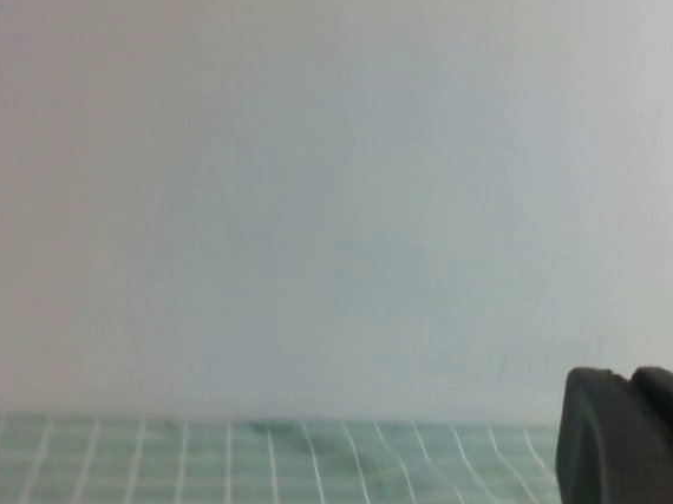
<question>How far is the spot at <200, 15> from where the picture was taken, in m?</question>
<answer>0.644</answer>
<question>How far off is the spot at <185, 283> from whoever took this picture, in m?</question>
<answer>0.739</answer>
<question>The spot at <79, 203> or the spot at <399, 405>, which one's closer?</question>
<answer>spot at <79, 203></answer>
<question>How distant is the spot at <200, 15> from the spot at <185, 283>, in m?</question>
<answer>0.262</answer>
